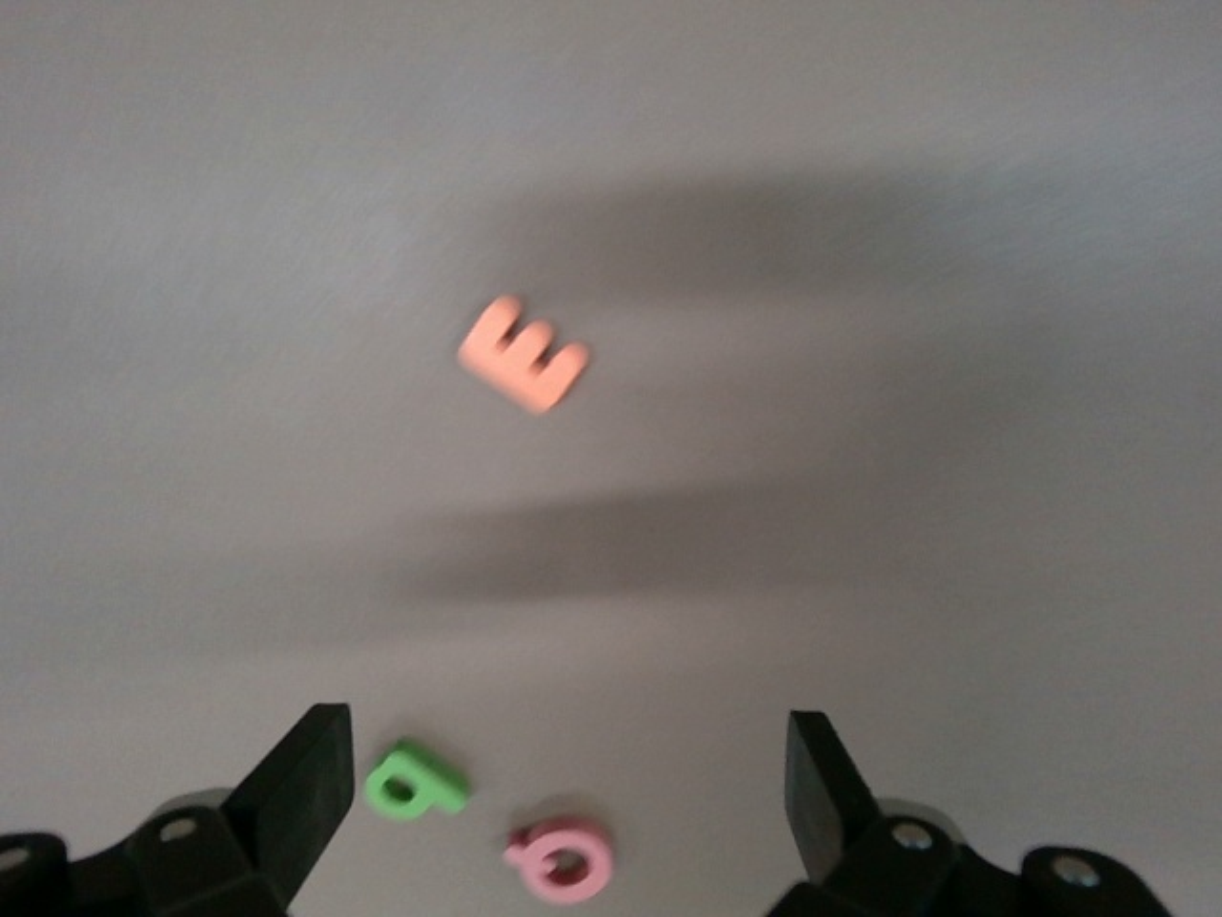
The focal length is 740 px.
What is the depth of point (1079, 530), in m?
0.242
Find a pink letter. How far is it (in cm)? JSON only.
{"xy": [560, 858], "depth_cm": 27.0}
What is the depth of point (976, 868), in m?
0.104
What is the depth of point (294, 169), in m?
0.203
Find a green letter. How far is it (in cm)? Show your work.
Location: (413, 784)
Edges: (374, 762), (455, 813)
Apparent span = sqrt((455 - 374)^2 + (813 - 762)^2) = 96 px
True span: about 3.4 cm
Depth = focal length * true span / apparent span = 740 * 3.4 / 96 = 26.2 cm
